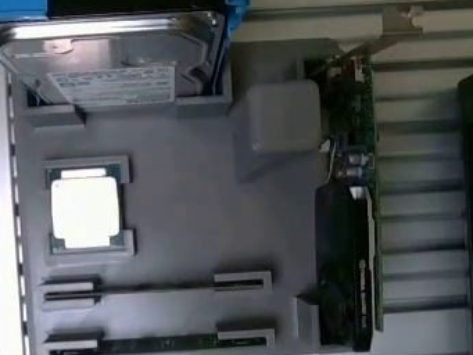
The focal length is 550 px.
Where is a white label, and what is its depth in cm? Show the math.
Position in the image: (124, 86)
Opposite edges: (59, 90), (174, 84)
Span in the image = sqrt((174 - 59)**2 + (90 - 84)**2) = 115 px
True span ~ 6.1 cm
Distance = focal length * true span / span in the image = 550 * 6.1 / 115 = 29.2 cm
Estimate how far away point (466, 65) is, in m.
0.360
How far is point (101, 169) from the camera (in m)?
0.344
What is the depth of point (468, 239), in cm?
35.5
